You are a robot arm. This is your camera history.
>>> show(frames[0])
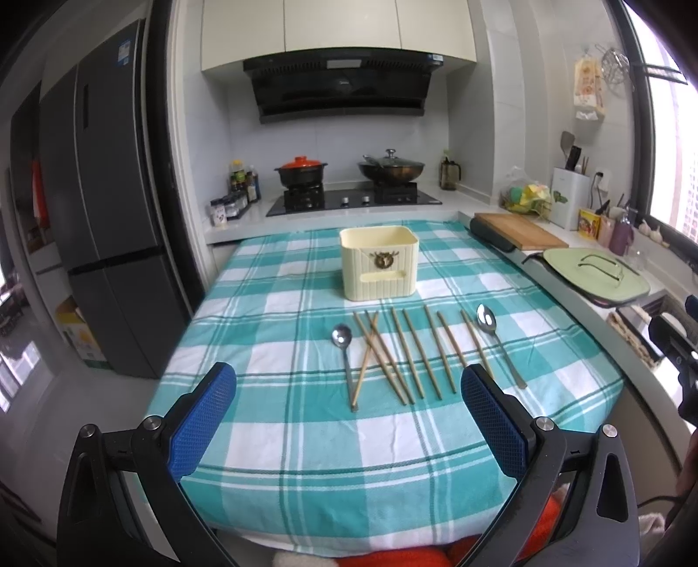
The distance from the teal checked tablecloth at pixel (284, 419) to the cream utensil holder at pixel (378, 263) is 0.337 m.
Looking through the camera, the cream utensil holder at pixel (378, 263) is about 0.529 m away.
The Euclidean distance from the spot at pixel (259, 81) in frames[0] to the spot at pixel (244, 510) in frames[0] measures 1.437 m.
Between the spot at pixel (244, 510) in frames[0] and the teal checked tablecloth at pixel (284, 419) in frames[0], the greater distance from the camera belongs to the teal checked tablecloth at pixel (284, 419) in frames[0].
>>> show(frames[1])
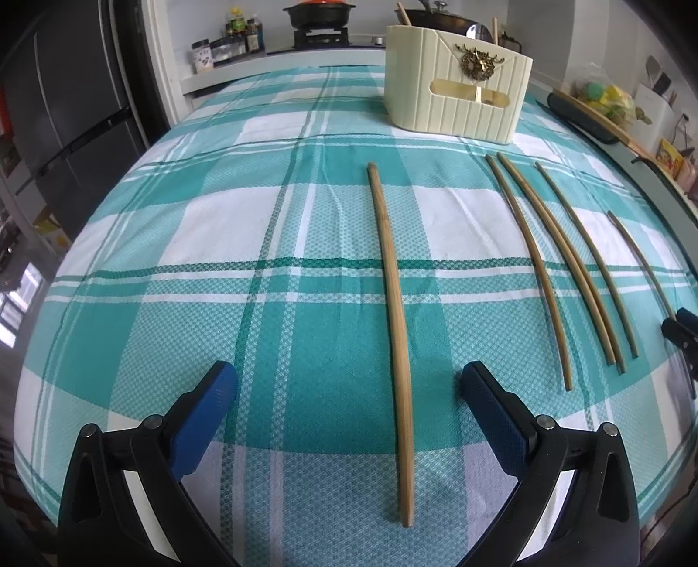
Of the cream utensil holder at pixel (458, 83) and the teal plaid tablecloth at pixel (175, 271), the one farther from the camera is the cream utensil holder.
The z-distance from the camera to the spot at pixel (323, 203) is 0.172 m.
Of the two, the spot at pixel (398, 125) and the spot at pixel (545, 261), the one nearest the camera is the spot at pixel (545, 261).
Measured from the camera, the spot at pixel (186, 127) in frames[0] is 0.728 m away.
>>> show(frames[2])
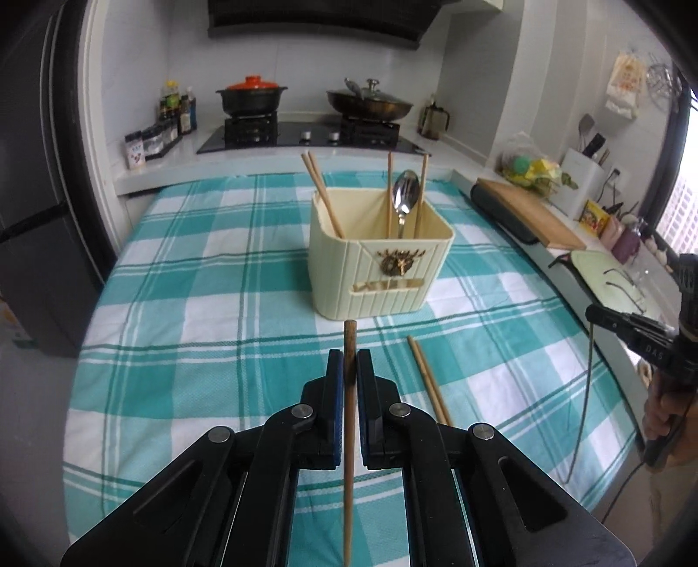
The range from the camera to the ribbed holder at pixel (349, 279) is 0.290 m.
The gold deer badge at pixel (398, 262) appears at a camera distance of 0.284 m.
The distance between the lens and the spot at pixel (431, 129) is 1.042 m.
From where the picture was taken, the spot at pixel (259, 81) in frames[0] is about 0.926 m away.
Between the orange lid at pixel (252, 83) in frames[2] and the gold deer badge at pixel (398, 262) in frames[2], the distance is 0.800 m.
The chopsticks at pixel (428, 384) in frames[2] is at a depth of 0.284 m.
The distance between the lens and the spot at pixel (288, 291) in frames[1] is 0.133 m.
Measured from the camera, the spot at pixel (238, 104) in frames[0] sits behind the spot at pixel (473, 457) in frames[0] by 0.877 m.
